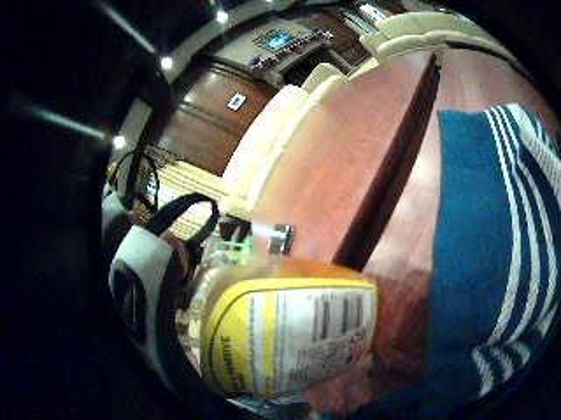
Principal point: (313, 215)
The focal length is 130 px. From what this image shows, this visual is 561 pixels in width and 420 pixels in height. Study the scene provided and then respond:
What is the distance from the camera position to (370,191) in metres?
0.12

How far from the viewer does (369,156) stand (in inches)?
5.49
